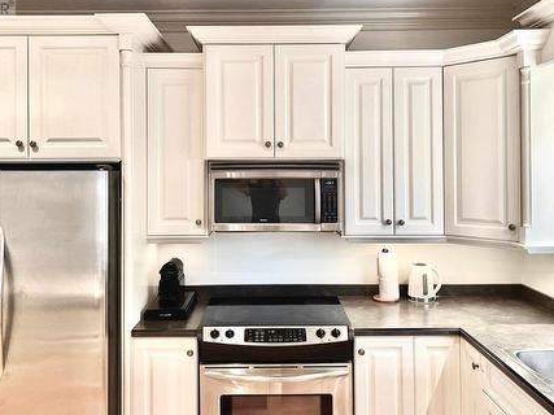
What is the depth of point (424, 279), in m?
2.572
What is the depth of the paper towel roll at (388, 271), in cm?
258.0
